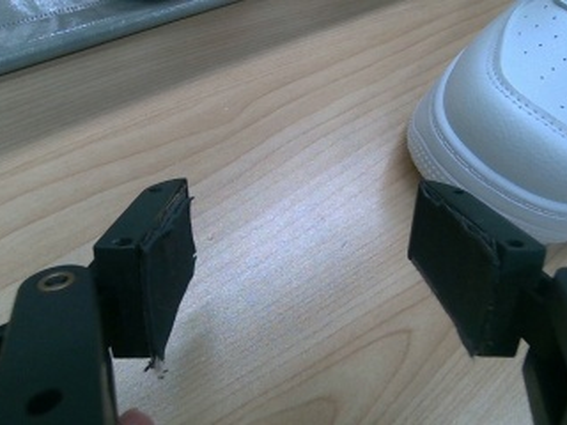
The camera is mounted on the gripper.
- point (534,261) vs point (543,23) nearer: Point (534,261).
- distance camera to point (470,241): 8.3 centimeters.
- point (146,245) depth estimate: 7.4 centimeters.
- depth at point (305,195): 17.2 centimeters.
- depth reading for point (328,362): 13.9 centimeters.
- depth at point (473,110): 14.5 centimeters.
- distance point (470,241) to point (473,110): 8.3 centimeters.
- Euclidean point (534,261)–point (328,362): 8.5 centimeters.
